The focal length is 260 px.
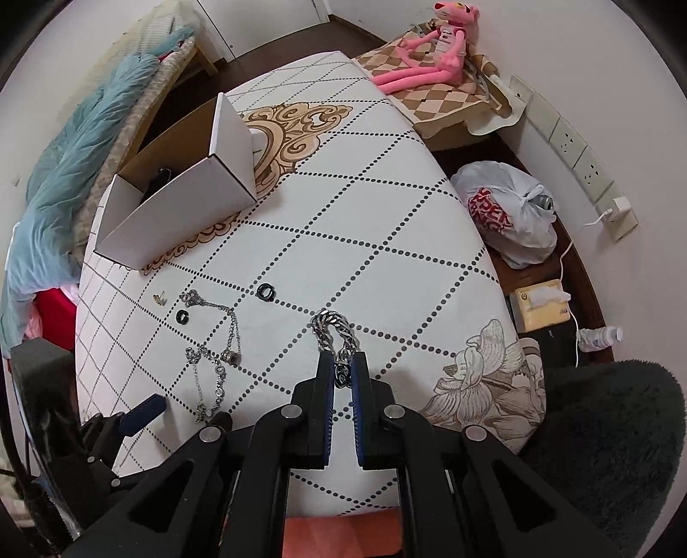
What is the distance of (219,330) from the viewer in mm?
197

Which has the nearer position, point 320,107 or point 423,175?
point 423,175

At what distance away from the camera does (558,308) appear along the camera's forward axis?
16.83 inches

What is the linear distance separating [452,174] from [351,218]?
1.914 feet

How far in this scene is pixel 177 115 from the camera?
1310 mm

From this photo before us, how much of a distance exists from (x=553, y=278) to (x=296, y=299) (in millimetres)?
650

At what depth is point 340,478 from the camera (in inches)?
5.68

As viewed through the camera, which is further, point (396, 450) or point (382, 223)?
point (382, 223)

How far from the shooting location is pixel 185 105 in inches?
52.95

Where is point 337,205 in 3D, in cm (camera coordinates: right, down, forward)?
(-0.3, -6.8, 20.2)

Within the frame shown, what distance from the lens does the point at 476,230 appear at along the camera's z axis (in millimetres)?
175

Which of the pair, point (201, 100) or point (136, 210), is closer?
point (136, 210)

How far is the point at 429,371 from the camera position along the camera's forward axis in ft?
0.50

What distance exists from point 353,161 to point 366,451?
0.22m

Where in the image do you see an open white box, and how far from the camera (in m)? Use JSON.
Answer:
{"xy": [180, 215], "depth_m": 0.201}

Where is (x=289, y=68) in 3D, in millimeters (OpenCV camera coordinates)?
(-83, -359, 306)

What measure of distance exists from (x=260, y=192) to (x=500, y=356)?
0.772ft

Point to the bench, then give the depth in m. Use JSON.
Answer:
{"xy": [387, 206], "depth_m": 0.191}

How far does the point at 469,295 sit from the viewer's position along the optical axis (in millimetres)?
159

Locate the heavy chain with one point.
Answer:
(333, 331)
